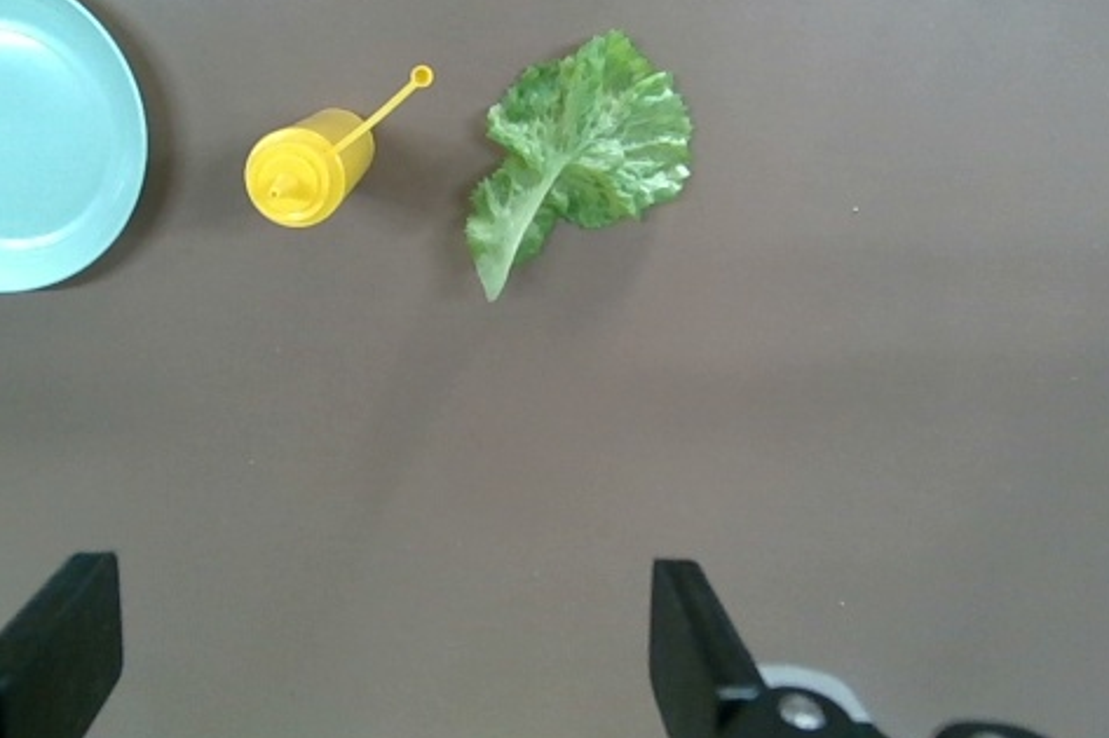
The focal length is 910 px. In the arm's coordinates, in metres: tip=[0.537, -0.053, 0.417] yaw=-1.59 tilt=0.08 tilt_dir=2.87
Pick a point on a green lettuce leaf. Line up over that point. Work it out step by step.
Green lettuce leaf: at (592, 127)
Where the gripper would land: (443, 217)
Error right in the image ≈ 0.090 m
Error up in the image ≈ 0.058 m
Image right, in the arm's axes = (cos(yaw), sin(yaw)) = (cos(-1.59), sin(-1.59)) = (-0.019, -1.000)
Image up, in the arm's axes = (-sin(yaw), cos(yaw)) = (1.000, -0.019)
Move = error right * image right + error up * image up = 0.090 * (-0.019, -1.000) + 0.058 * (1.000, -0.019) = (0.056, -0.091) m
New position = tip + move = (0.537, -0.053) + (0.056, -0.091) = (0.593, -0.144) m
Length of the move = sqrt(0.056^2 + (-0.091)^2) = 0.107 m
Lined up to begin with (within 0.02 m)? 0.107 >= 0.02, so no
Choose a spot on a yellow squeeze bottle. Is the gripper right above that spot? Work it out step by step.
Yellow squeeze bottle: at (303, 165)
Where the gripper would land: (443, 217)
Error right in the image ≈ -0.060 m
Error up in the image ≈ 0.050 m
Image right, in the arm's axes = (cos(yaw), sin(yaw)) = (cos(-1.59), sin(-1.59)) = (-0.019, -1.000)
Image up, in the arm's axes = (-sin(yaw), cos(yaw)) = (1.000, -0.019)
Move = error right * image right + error up * image up = -0.060 * (-0.019, -1.000) + 0.050 * (1.000, -0.019) = (0.051, 0.059) m
New position = tip + move = (0.537, -0.053) + (0.051, 0.059) = (0.588, 0.006) m
Length of the move = sqrt(0.051^2 + 0.059^2) = 0.078 m
Lined up (within 0.02 m)? 0.078 >= 0.02, so no
